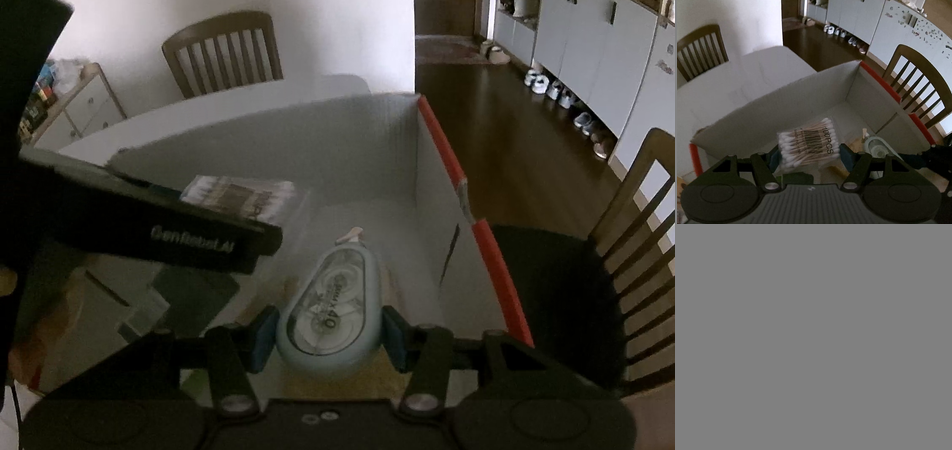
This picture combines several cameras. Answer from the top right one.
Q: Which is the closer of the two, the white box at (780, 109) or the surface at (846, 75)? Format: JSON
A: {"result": "white box at (780, 109)"}
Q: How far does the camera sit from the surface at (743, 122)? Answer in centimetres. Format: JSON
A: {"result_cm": 14.8}
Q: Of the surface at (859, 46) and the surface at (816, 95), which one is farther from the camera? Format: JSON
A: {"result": "surface at (859, 46)"}
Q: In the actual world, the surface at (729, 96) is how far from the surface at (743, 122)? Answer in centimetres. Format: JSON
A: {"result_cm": 17.7}
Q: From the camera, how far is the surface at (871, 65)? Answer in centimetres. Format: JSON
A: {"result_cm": 165.6}
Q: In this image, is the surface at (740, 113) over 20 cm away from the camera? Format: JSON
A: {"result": false}
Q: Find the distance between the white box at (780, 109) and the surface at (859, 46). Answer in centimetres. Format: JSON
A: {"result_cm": 207.7}
